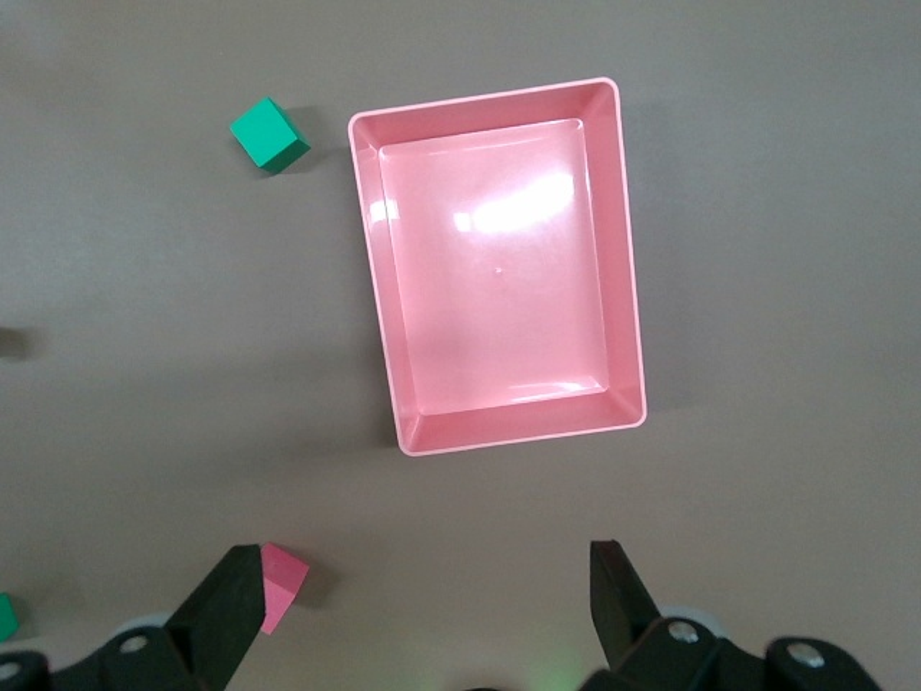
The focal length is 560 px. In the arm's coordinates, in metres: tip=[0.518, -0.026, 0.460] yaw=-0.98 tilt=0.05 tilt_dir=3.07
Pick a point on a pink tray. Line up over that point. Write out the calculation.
Pink tray: pixel (622, 259)
Going straight down, the gripper lands at: (462, 337)
Offset right in the image ≈ 0.152 m
Offset up in the image ≈ 0.083 m
Image right, in the arm's axes = (cos(yaw), sin(yaw)) = (cos(-0.98), sin(-0.98)) = (0.557, -0.830)
Image up, in the arm's axes = (-sin(yaw), cos(yaw)) = (0.830, 0.557)
Move = offset right × image right + offset up × image up = 0.152 × (0.557, -0.830) + 0.083 × (0.830, 0.557) = (0.154, -0.080) m
Target = tip + move = (0.518, -0.026) + (0.154, -0.080) = (0.672, -0.106) m
Distance to move = √(0.154² + (-0.080)²) = 0.174 m
Lined up already (within 0.02 m)? 0.174 ≥ 0.02, so no
